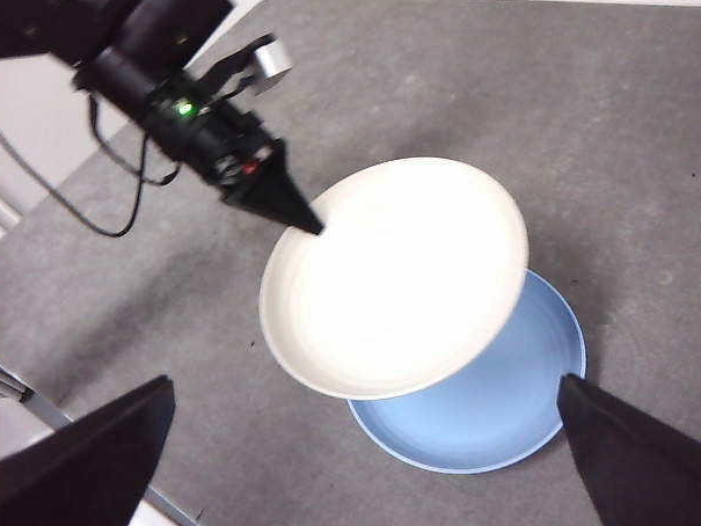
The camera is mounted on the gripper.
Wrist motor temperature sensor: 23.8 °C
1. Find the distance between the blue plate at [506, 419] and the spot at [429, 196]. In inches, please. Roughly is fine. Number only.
7
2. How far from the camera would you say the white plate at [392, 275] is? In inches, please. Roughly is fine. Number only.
15
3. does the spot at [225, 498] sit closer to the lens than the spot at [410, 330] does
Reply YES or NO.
NO
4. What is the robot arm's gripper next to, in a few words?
The edge of a plate
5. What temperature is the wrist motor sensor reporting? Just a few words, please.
23.8 °C
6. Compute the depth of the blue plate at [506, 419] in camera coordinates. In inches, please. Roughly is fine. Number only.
16
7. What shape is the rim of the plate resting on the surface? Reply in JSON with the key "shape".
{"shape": "round"}
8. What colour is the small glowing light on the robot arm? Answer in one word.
Green
